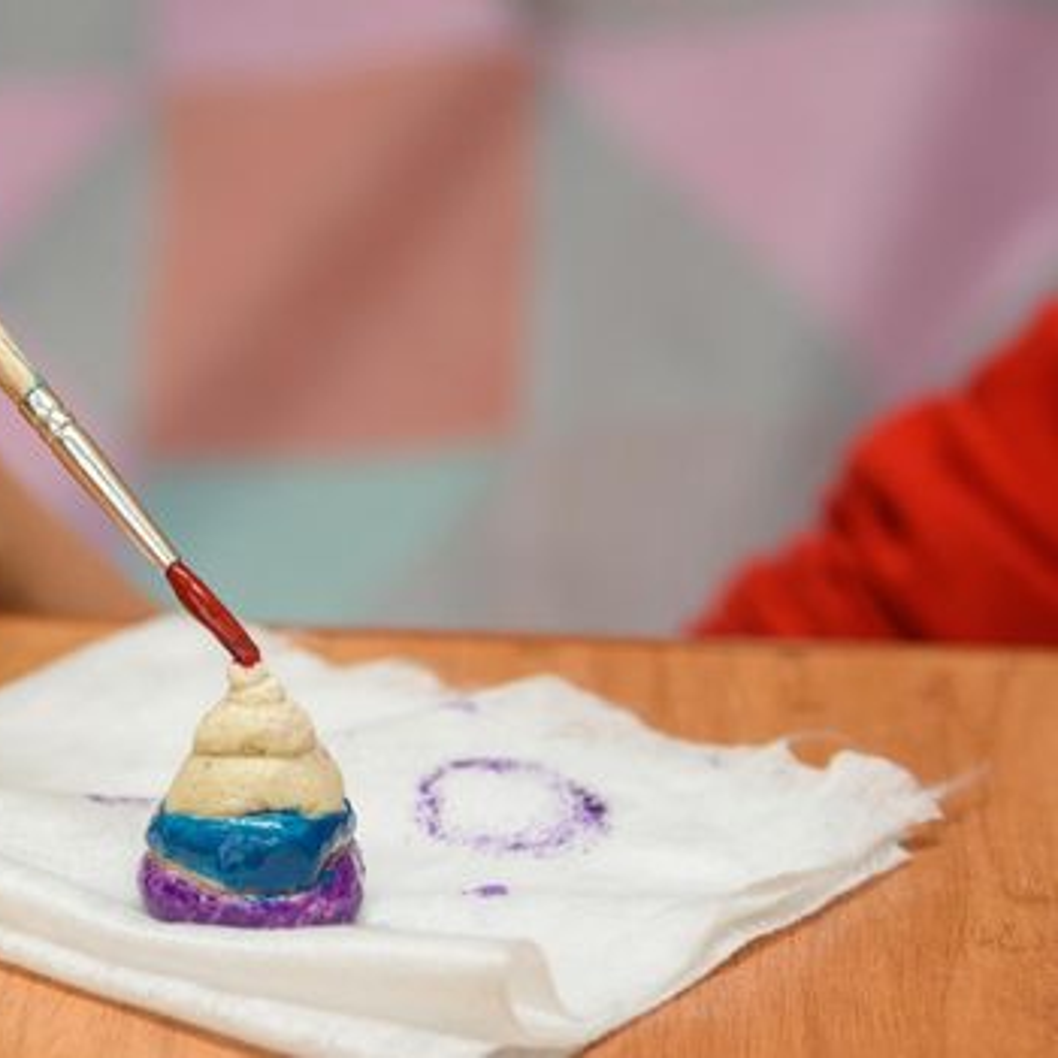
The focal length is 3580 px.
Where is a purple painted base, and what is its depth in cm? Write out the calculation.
Position in the image: (255, 911)
Opposite edges: (143, 899), (361, 896)
Size in the image = √((361 - 143)² + (899 - 896)²) = 218 px
Real size ≈ 2.6 cm
Depth = focal length × real size / size in the image = 3580 × 2.6 / 218 = 42.7 cm
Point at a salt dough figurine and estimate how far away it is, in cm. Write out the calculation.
Position in the image: (255, 820)
Opposite edges: (249, 926), (261, 666)
Size in the image = √((261 - 249)² + (926 - 666)²) = 260 px
Real size ≈ 3.2 cm
Depth = focal length × real size / size in the image = 3580 × 3.2 / 260 = 44.1 cm
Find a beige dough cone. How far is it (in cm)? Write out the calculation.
Position in the image: (255, 757)
Opposite edges: (182, 766), (327, 754)
Size in the image = √((327 - 182)² + (766 - 754)²) = 145 px
Real size ≈ 1.8 cm
Depth = focal length × real size / size in the image = 3580 × 1.8 / 145 = 44.4 cm
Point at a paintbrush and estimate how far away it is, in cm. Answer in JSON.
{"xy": [37, 400], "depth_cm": 46.2}
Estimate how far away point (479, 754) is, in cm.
48.9
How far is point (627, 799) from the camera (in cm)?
47.7
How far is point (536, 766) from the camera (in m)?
0.49
